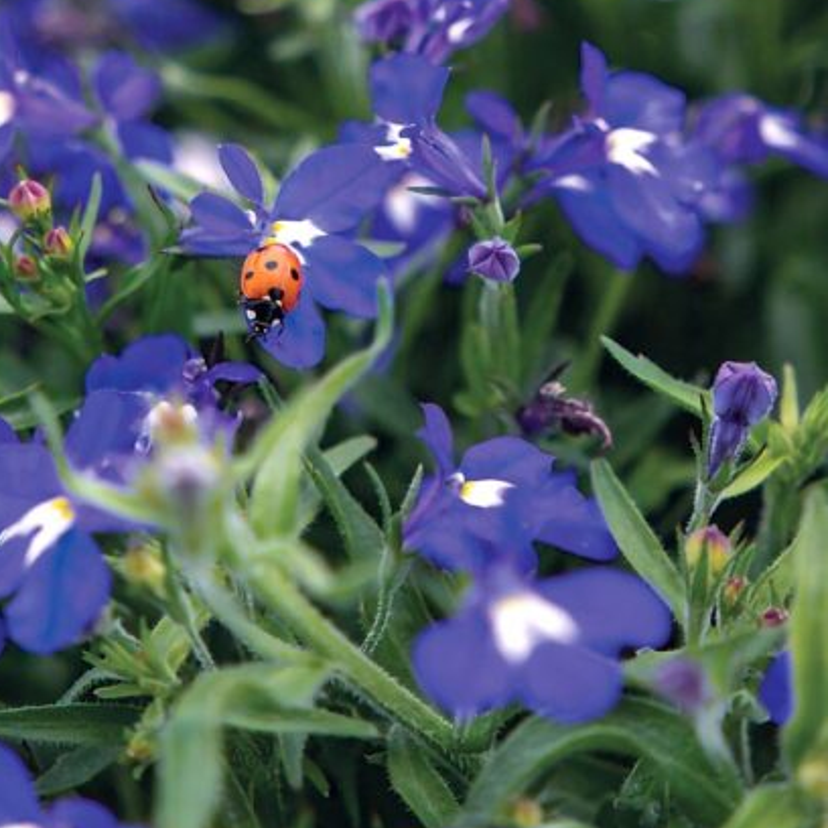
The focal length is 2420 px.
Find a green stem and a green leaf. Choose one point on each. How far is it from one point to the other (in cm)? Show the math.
Green stem: pixel (348, 656), depth ≈ 16.9 cm
Green leaf: pixel (615, 739), depth ≈ 16.5 cm
Difference in the image plane ≈ 1.9 cm
Depth difference = 16.9 − 16.5 = 0.4 cm
Distance = √(difference in the image plane² + depth difference²) = √(1.9² + 0.4²) = 1.9 cm
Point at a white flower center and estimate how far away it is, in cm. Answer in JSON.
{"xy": [528, 624], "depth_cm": 15.8}
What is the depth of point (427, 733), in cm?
17.6
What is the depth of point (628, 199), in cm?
20.8
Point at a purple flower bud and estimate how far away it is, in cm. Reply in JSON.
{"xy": [737, 406], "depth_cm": 17.9}
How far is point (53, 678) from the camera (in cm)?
22.0
